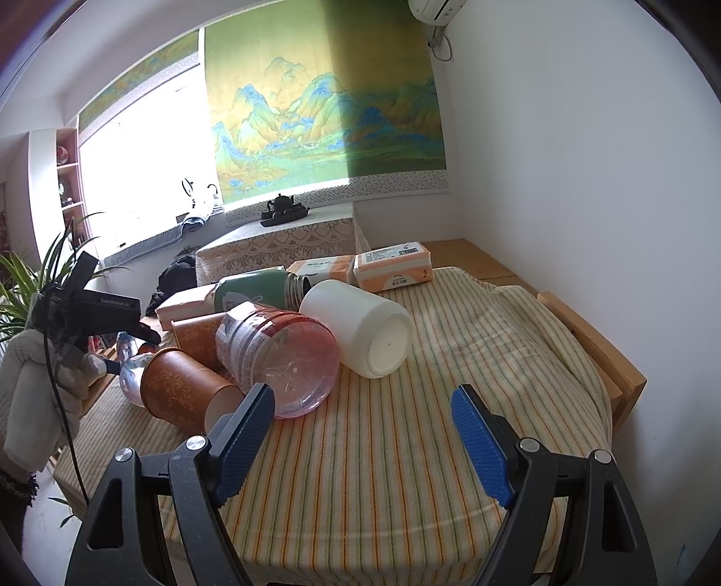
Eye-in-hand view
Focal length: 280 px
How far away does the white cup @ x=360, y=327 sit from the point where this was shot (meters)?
0.230 m.
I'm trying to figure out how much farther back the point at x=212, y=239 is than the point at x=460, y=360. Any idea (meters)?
Estimated 1.582 m.
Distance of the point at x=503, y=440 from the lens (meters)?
0.071 m or so.
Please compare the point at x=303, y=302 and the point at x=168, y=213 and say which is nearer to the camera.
It looks like the point at x=303, y=302 is nearer.
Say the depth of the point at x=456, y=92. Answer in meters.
I'd estimate 1.336 m.
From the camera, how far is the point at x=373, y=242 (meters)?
About 1.950 m.
